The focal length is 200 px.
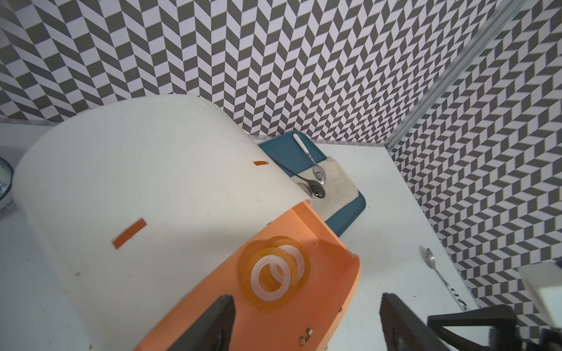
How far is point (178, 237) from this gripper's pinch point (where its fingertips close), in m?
0.09

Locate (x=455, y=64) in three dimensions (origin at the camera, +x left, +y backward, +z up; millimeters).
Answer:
(-452, -561, 329)

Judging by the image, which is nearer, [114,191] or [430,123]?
[114,191]

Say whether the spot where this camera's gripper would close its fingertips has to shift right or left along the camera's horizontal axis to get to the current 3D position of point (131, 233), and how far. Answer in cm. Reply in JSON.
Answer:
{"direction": "left", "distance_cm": 11.1}

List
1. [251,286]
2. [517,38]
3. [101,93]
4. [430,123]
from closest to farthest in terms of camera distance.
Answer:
1. [251,286]
2. [101,93]
3. [517,38]
4. [430,123]

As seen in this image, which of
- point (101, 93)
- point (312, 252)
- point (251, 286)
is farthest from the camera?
point (101, 93)

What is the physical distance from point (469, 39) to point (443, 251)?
0.55 m

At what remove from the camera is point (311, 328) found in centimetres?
17.7

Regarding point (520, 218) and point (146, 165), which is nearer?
point (146, 165)

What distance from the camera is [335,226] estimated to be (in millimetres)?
491

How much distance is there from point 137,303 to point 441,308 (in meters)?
0.61

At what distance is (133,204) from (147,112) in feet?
0.28

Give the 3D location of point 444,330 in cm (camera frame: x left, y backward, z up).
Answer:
(-16.4, -21.9, -15.0)

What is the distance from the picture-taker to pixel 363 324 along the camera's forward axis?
0.39 metres

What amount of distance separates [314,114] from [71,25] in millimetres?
492

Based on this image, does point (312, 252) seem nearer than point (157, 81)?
Yes

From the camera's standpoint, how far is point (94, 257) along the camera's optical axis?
0.13 meters

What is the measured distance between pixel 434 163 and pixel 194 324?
781 millimetres

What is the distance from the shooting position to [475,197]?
1.861ft

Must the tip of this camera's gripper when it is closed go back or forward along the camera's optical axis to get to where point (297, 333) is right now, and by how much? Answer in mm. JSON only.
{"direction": "forward", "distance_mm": 90}

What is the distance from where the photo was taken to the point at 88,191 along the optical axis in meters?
0.14

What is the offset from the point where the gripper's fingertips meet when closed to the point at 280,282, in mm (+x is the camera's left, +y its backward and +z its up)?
(17, -113, -45)

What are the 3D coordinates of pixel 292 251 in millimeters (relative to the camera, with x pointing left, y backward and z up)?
(4, -227, -70)

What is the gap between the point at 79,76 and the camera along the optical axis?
356 mm

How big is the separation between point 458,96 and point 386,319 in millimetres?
731

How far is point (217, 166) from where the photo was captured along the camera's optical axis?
17.3 centimetres

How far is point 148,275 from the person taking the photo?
12.5 centimetres
